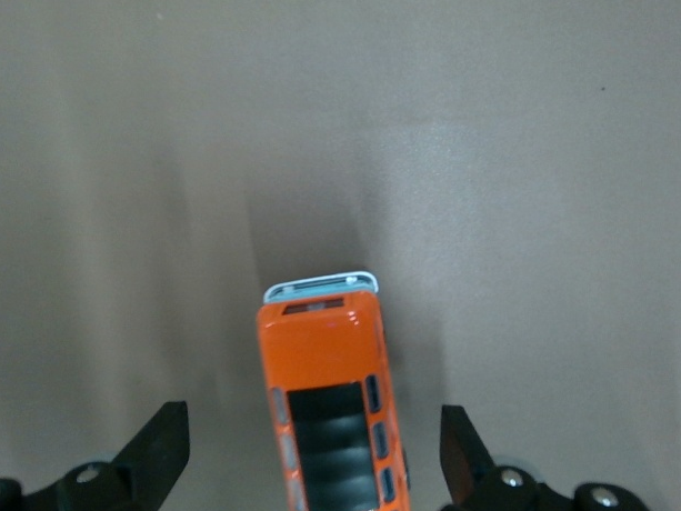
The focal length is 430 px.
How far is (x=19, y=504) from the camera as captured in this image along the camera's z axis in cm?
10.1

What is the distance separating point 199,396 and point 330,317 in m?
0.087

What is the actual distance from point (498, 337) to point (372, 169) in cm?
9.2

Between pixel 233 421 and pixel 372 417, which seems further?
pixel 233 421

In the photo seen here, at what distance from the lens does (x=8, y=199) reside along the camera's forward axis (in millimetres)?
188

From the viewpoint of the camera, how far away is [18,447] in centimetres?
19.8

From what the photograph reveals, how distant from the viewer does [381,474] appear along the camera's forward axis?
0.492 feet

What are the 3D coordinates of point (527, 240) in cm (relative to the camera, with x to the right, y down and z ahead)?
(8.1, -0.7, 18.5)

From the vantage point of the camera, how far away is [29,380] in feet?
0.640

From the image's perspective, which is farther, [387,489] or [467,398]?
[467,398]

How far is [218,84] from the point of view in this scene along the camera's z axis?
18.1 cm

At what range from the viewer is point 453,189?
0.182m

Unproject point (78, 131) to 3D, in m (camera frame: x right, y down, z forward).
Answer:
(-0.112, -0.053, 0.184)

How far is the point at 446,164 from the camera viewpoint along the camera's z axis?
0.181m

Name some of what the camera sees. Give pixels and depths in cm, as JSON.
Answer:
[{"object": "bus", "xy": [328, 403], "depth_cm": 14.8}]

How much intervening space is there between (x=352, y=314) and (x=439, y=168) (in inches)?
3.02

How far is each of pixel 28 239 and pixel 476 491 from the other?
0.202 m

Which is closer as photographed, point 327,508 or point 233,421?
point 327,508
